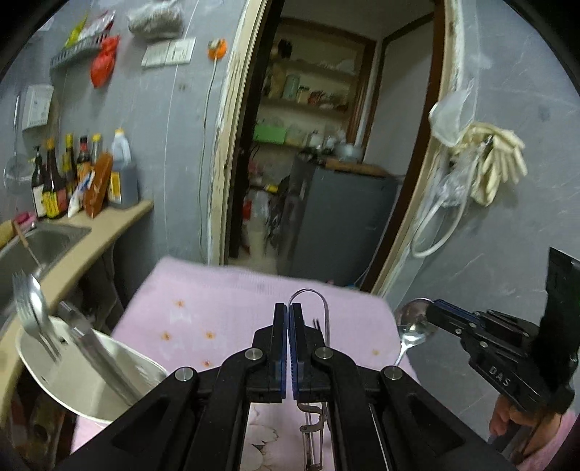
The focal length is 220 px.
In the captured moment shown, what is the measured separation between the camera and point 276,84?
143.2 centimetres

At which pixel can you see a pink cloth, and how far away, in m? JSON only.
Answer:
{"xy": [203, 319], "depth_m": 0.311}

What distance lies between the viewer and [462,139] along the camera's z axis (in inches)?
19.29

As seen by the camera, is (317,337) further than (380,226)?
No

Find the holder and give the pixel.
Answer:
(76, 384)

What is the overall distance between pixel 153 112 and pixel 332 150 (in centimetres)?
105.0

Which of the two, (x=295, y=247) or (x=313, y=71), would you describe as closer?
(x=295, y=247)

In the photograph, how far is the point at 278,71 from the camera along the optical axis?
54.22 inches

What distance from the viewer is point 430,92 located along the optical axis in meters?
0.551

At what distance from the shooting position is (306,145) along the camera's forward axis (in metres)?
1.644

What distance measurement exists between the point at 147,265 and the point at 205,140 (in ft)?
1.737

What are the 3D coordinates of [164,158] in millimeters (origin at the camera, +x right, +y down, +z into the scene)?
(-375, -289, 568)

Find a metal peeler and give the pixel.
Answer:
[312,424]

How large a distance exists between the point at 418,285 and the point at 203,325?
0.854 metres

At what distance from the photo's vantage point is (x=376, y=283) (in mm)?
940

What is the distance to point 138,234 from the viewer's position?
0.686m

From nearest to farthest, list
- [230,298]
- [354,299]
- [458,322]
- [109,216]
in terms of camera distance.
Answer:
[458,322] < [230,298] < [354,299] < [109,216]

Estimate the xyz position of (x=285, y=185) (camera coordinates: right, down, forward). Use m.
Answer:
(-0.008, -0.482, 1.570)

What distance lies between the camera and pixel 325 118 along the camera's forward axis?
5.484ft

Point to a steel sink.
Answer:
[40, 243]

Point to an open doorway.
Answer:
[315, 145]

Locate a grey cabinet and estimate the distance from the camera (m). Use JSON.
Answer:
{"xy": [341, 224], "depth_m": 1.124}

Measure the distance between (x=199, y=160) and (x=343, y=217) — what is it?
2.486ft
